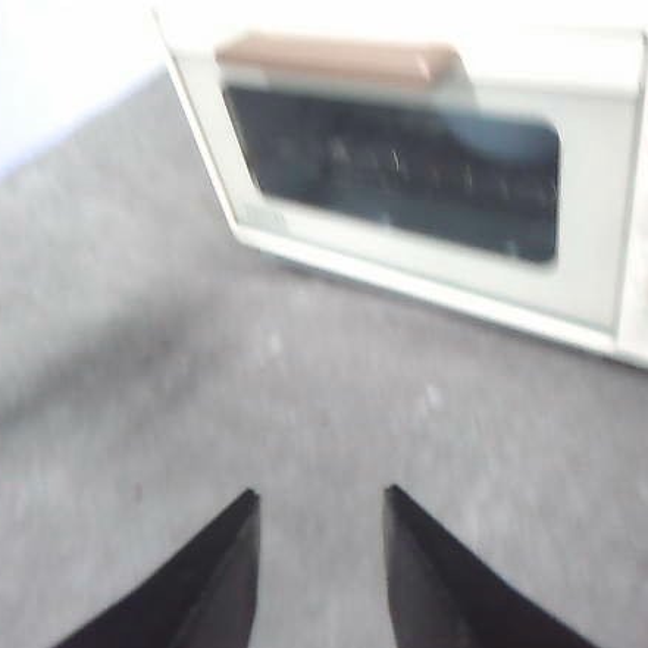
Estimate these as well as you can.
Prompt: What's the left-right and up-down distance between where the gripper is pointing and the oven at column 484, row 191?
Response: right 86 mm, then up 24 mm

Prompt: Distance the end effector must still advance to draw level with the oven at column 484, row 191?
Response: 248 mm

